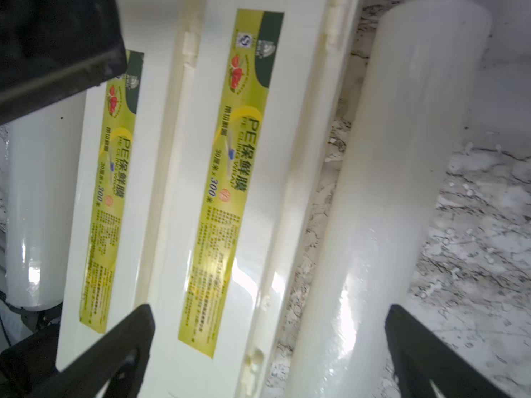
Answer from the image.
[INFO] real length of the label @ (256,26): 8.2 inches
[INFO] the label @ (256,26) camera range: 5.5 inches
